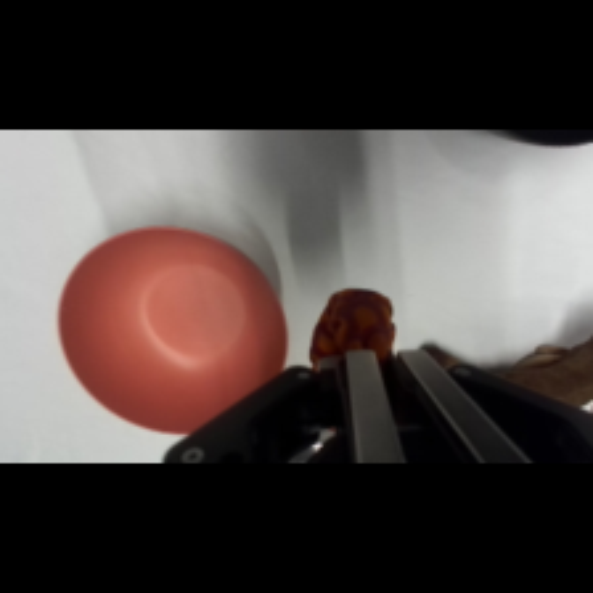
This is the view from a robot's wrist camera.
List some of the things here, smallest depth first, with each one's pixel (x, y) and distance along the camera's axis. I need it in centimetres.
- brown cloth object: [356, 319]; 13.9 cm
- brown cloth object: [549, 371]; 30.3 cm
- red bowl: [168, 329]; 30.5 cm

